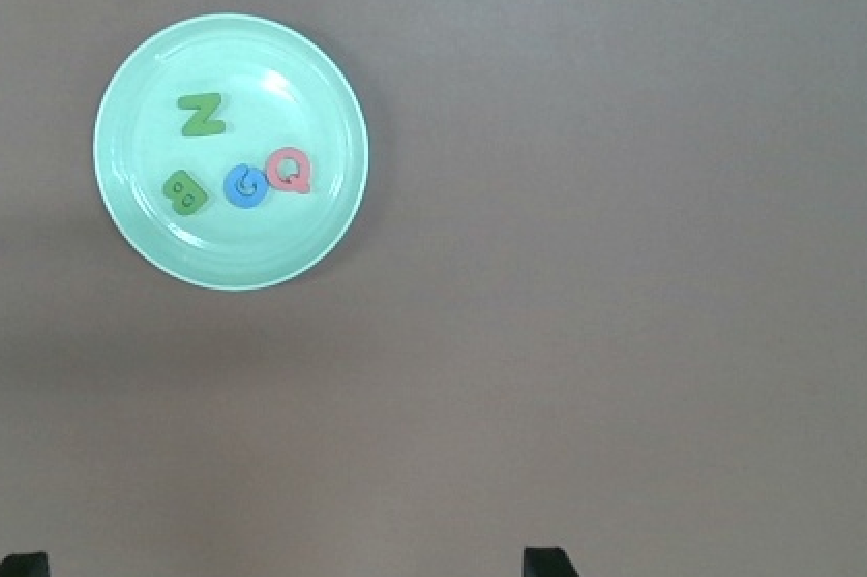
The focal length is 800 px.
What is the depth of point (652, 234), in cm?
61.0
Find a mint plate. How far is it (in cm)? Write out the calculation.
Pixel: (137, 216)
Edges: (94, 153), (369, 153)
Size in the image = 369 − 94 = 275 px
Actual size ≈ 19.9 cm
Depth = focal length × actual size ÷ size in the image = 800 × 19.9 ÷ 275 = 57.9 cm
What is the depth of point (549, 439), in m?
0.647
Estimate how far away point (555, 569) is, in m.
0.135
